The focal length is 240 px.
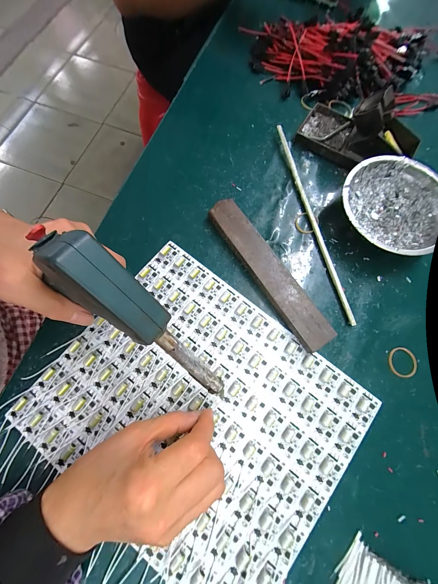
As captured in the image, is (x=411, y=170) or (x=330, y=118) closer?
(x=411, y=170)

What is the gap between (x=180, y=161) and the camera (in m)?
0.318

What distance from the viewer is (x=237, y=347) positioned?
0.247 meters

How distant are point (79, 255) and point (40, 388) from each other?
192 millimetres

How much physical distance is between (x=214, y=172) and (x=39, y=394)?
32.7 centimetres

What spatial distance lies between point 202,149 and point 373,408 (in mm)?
375

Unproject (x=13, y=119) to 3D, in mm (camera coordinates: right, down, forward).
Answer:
(-1230, -1029, 1416)

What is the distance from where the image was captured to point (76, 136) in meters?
1.311

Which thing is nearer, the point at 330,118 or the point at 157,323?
the point at 157,323

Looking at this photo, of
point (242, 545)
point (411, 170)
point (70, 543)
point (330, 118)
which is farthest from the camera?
point (330, 118)

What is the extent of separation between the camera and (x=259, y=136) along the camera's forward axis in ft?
1.094

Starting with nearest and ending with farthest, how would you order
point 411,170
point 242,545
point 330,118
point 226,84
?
point 242,545, point 411,170, point 330,118, point 226,84

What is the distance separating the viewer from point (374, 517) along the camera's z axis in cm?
22.1

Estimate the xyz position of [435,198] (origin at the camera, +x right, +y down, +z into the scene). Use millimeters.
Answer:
(253, -109, 277)

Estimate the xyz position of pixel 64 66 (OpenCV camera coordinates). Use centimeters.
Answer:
(-115.5, -168.1, 176.7)

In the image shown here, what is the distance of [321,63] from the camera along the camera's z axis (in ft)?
1.059

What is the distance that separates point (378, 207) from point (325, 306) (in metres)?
0.146

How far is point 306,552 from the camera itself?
0.213 meters

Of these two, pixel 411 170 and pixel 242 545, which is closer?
pixel 242 545

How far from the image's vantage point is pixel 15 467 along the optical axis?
0.220 meters

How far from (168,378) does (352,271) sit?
0.798 ft

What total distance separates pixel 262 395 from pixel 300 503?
9.8 cm

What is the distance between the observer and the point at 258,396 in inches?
9.55
